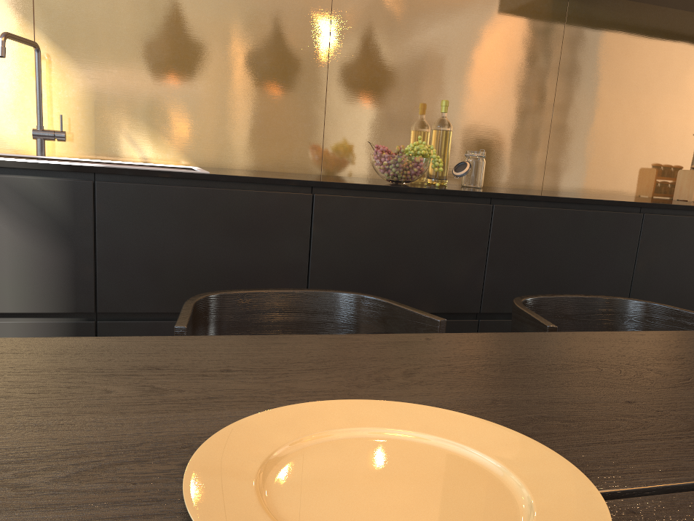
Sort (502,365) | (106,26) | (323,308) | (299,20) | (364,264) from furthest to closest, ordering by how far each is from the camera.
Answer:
(299,20)
(106,26)
(364,264)
(323,308)
(502,365)

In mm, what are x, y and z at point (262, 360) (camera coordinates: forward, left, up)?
(888, 117, -139)

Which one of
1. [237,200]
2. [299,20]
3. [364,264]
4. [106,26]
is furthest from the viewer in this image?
[299,20]

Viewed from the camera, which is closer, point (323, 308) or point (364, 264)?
point (323, 308)

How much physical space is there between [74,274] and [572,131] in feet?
7.46

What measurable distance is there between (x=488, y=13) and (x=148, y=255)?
1.83m

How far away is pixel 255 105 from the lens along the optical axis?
260 cm

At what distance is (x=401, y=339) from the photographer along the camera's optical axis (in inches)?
41.3

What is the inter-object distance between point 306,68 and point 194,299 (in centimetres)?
162

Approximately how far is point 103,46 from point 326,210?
1.10 meters

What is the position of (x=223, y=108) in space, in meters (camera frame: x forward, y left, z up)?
(2.57, 0.48, 0.59)

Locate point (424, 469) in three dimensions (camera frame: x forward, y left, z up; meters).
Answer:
(0.59, -0.07, -0.20)

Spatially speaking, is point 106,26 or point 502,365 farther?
point 106,26

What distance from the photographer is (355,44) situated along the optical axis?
8.78 ft

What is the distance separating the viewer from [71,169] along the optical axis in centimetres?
179

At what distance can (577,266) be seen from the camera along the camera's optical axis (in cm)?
234

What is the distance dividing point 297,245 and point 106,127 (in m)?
0.97

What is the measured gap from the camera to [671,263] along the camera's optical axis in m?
2.46

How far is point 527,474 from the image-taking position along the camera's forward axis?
580 mm

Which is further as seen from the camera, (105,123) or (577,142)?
(577,142)

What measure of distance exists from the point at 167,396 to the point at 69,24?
207 cm

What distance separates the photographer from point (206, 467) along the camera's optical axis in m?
0.54

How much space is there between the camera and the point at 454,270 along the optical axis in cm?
219
